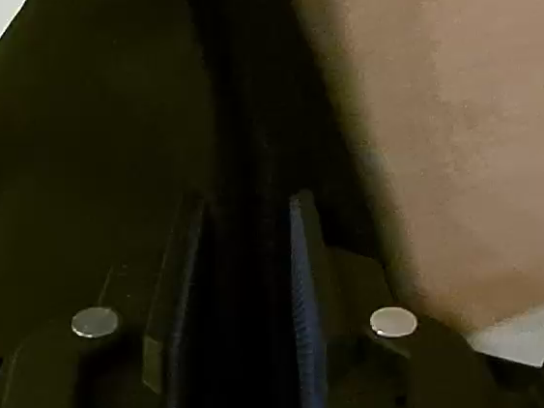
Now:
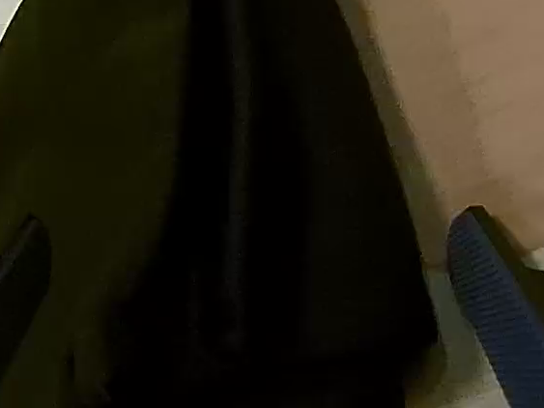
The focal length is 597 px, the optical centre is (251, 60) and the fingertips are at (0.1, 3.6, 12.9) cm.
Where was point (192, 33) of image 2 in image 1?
[203, 91]
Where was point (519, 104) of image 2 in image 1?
[493, 182]
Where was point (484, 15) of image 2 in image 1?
[467, 92]
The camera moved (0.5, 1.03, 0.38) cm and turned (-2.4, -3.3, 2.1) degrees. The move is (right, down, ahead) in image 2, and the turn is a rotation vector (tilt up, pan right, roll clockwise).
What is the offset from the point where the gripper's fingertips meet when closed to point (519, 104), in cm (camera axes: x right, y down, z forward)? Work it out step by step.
In image 1: (493, 182)
Lens distortion: too large to triangulate
Estimated depth ≈ 11.2 cm
Right of the camera ≈ 5.4 cm
Down from the camera ≈ 0.9 cm
From the fingertips = (right, down, depth) − fingertips = (5.4, 0.9, 11.2) − (0.1, 3.6, 12.9) = (5.3, -2.7, -1.7) cm
Would the fingertips close on that exact spot? no
